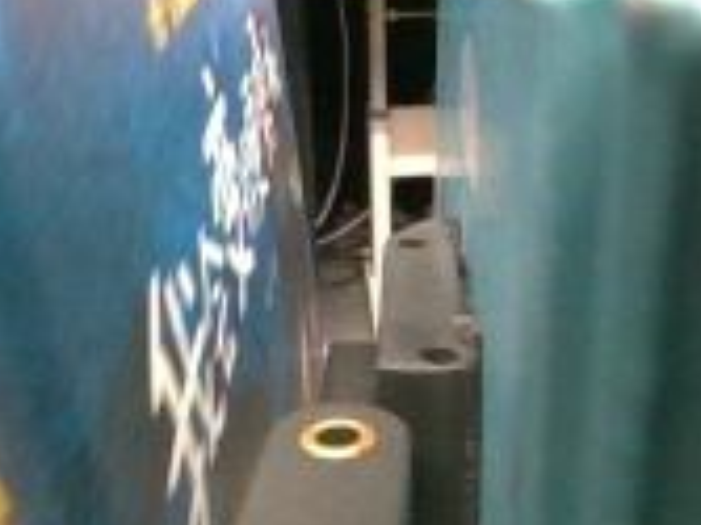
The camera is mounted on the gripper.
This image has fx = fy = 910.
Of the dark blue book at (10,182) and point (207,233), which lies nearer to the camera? The dark blue book at (10,182).
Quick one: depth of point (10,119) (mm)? 67 mm.
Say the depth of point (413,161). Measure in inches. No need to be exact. 73 in.
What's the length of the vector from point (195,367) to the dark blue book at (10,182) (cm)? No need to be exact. 6 cm.
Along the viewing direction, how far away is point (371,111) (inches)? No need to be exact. 70 in.
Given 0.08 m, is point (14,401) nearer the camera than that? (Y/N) Y.
